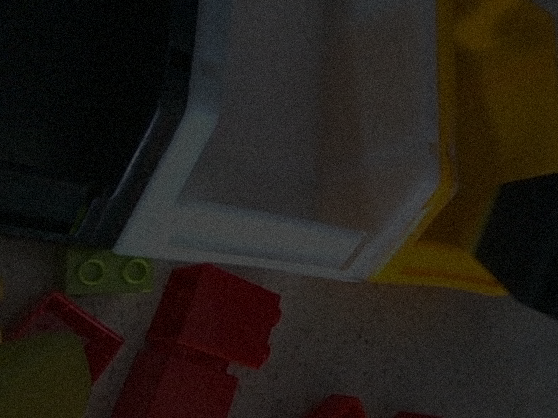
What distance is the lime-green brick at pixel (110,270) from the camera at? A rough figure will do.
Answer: The camera is 8in from the lime-green brick at pixel (110,270).
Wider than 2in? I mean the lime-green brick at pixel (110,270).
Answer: no
